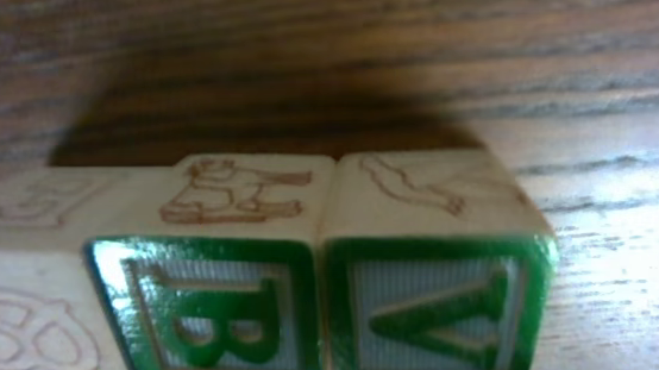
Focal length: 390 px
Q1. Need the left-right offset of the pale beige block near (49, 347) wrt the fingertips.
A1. 49 mm left

